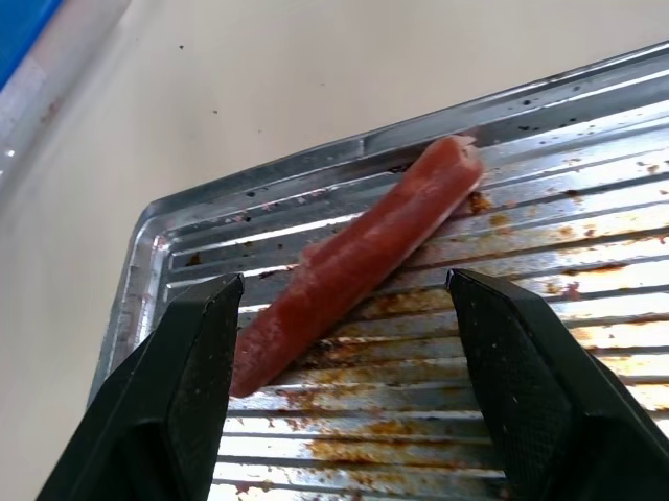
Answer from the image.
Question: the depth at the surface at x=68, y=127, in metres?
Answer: 0.228 m

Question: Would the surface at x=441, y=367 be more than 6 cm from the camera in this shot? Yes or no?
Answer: yes

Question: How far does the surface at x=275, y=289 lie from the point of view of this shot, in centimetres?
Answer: 12.9 cm

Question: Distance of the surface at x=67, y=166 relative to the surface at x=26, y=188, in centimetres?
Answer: 3.5 cm

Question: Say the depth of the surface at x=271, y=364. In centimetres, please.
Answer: 11.5 cm

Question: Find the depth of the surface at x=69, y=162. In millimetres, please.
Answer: 217 mm

